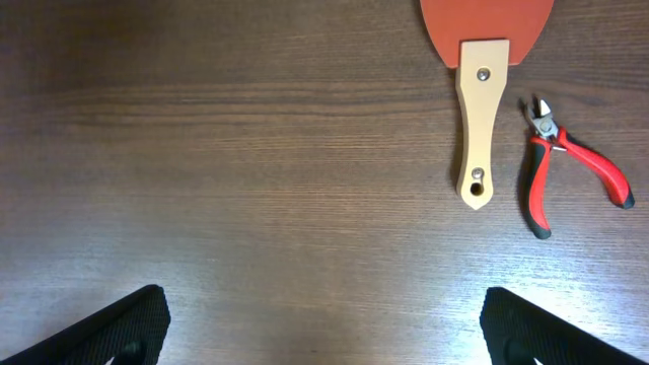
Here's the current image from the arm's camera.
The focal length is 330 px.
Q1. I want a half-size crop that includes the wooden handle. Which half do I discard, left or right?
A1. left

Q2. Should a rope on the wooden handle be pulled rightwards to centre it in the frame?
A2. no

